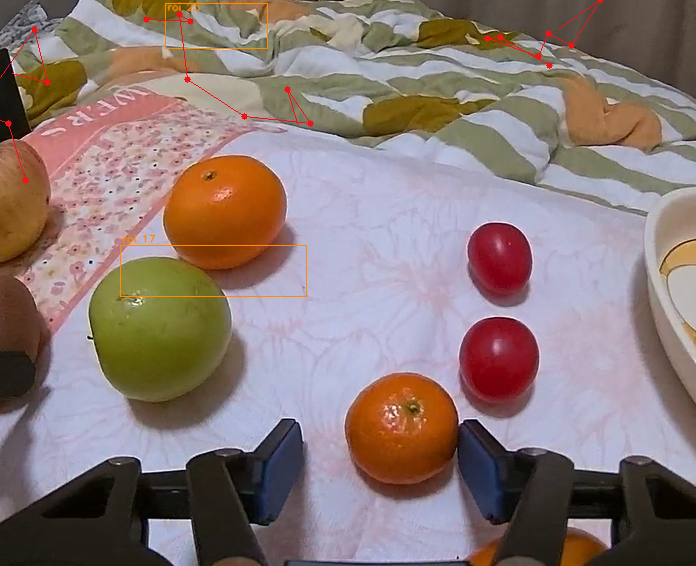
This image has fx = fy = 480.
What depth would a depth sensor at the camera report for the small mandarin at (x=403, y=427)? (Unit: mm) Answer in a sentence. The small mandarin at (x=403, y=427) lies at roughly 144 millimetres from the camera.
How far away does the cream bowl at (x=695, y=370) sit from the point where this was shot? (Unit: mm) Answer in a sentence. In camera coordinates, the cream bowl at (x=695, y=370) has a depth of 153 millimetres.
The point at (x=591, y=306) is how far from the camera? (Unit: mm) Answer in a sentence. In camera coordinates, the point at (x=591, y=306) has a depth of 216 millimetres.
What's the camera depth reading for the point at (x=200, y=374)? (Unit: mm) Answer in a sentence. The picture puts the point at (x=200, y=374) at a depth of 167 millimetres.
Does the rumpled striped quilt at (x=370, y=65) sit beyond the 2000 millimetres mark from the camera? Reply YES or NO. NO.
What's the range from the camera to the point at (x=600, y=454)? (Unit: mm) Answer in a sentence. From the lens, the point at (x=600, y=454) is about 163 millimetres away.
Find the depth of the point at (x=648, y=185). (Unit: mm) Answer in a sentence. As far as I can tell, the point at (x=648, y=185) is 635 millimetres from the camera.
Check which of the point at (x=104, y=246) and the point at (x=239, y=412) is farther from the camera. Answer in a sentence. Between the point at (x=104, y=246) and the point at (x=239, y=412), the more distant from the lens is the point at (x=104, y=246).
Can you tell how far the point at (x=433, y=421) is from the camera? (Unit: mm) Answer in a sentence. The point at (x=433, y=421) has a depth from the camera of 145 millimetres.
